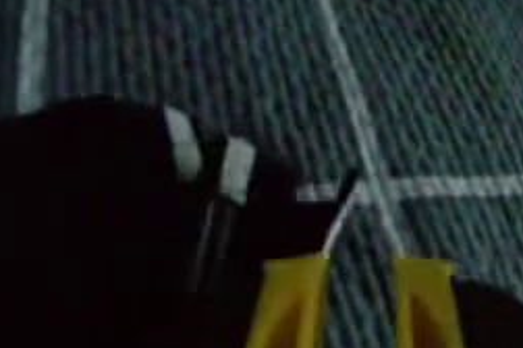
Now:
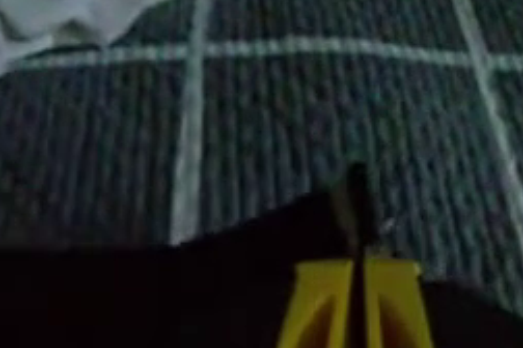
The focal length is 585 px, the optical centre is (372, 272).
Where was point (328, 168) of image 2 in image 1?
[165, 20]
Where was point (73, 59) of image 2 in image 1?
out of view
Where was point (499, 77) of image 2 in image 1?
out of view
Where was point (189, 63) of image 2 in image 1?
out of view
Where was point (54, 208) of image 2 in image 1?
out of view
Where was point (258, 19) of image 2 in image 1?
out of view
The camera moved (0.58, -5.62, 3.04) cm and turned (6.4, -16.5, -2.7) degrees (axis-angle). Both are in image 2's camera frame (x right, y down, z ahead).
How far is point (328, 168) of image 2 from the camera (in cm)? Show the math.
In image 1: (165, 20)
Lens distortion: too large to triangulate
Depth by eye ≈ 31.9 cm
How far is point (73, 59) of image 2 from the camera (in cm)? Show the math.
In image 1: out of view, so can't triangulate
Depth by eye ≈ 33.9 cm
